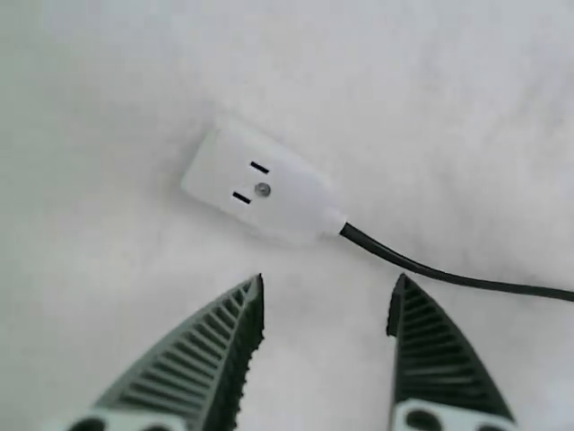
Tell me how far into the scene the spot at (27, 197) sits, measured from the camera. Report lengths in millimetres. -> I'd say 142 mm.
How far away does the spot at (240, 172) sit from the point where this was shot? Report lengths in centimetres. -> About 12.2 cm.
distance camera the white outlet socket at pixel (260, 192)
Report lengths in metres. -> That's 0.125 m.
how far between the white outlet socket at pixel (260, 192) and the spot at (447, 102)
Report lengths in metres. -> Around 0.064 m.
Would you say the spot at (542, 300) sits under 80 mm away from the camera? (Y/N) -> N
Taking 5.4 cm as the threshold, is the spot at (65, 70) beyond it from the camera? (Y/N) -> Y
